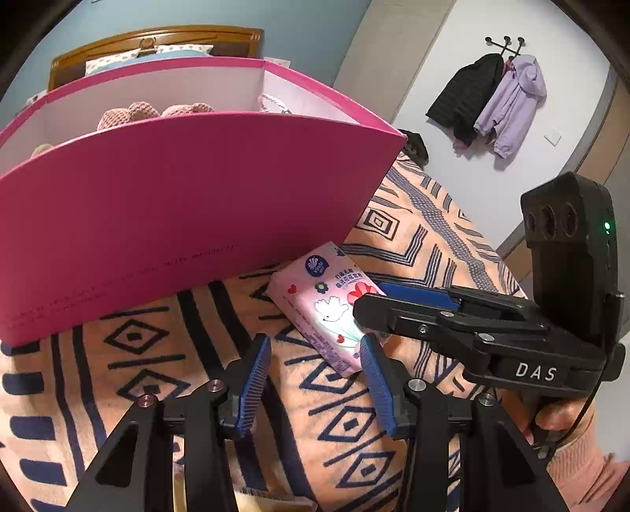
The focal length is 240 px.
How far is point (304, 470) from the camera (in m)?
0.098
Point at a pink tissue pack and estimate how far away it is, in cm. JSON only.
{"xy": [318, 288], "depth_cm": 13.9}
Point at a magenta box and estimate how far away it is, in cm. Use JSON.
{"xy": [128, 216], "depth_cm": 7.2}
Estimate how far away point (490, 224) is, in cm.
112.0
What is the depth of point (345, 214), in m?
0.163
